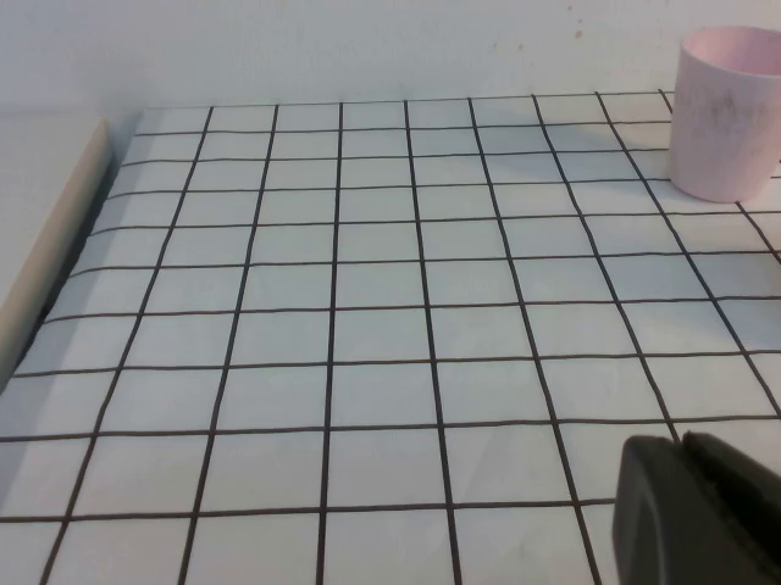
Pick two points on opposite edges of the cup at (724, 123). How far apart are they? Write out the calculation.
Real size ≈ 10.6 cm
Edge pixels: (724, 26), (724, 202)
Apparent size = 202 - 26 = 176 px
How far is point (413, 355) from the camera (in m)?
0.339
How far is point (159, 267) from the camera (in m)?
0.394
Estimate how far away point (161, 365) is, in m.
0.337
